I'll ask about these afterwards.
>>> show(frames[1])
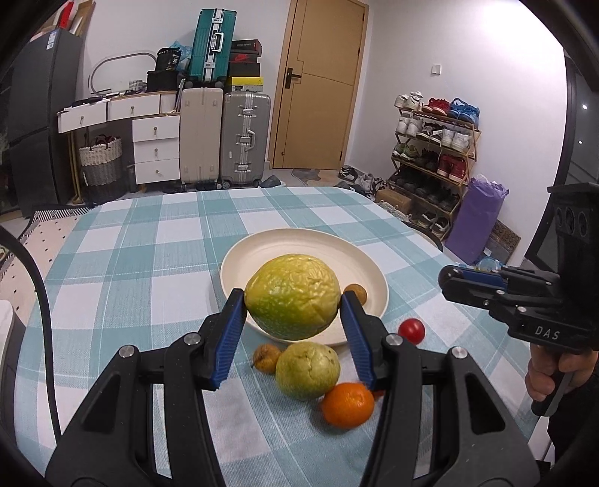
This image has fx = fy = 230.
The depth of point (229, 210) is 46.4 cm.
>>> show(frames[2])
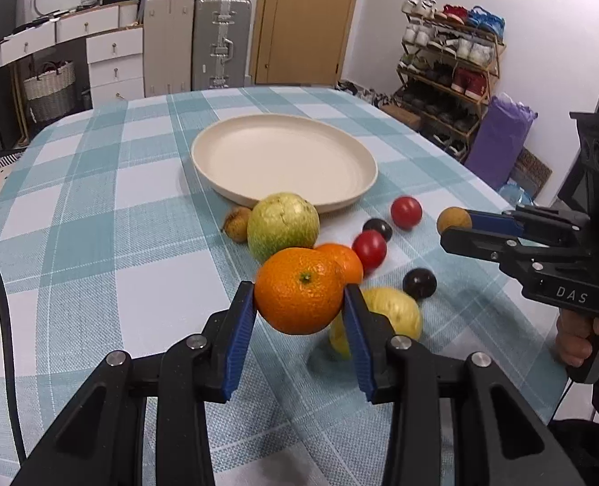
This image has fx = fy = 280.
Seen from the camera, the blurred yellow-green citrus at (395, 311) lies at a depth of 14.7 cm.
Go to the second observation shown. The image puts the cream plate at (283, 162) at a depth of 32.5 cm.
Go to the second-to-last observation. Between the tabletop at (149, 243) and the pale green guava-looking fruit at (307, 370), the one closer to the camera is the pale green guava-looking fruit.
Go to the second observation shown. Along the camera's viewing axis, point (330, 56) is 219.0 cm out.
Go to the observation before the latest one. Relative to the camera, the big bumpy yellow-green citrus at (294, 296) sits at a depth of 10.4 cm.
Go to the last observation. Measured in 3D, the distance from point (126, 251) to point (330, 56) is 272.1 cm.
